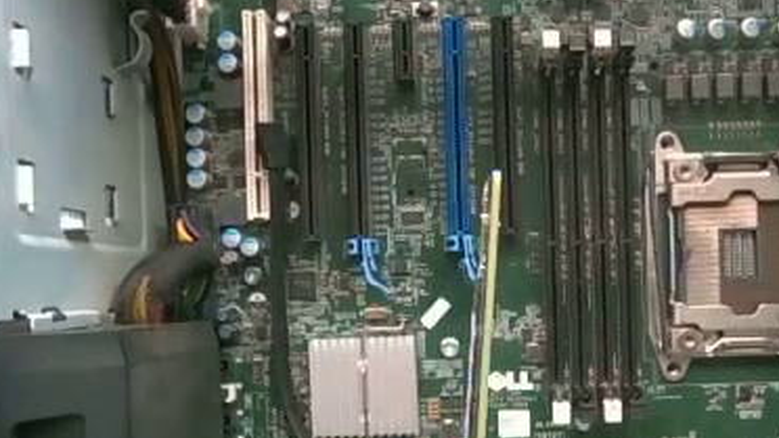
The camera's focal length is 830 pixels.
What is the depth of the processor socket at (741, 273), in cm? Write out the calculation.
Physical size ≈ 8.3 cm
Edges: (737, 153), (744, 355)
Size in pixels = √((744 - 737)² + (355 - 153)²) = 202 px
Depth = focal length · physical size / size in pixels = 830 · 8.3 / 202 = 34.1 cm
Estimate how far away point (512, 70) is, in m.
0.337
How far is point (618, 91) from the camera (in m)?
0.341
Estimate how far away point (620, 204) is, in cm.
34.3
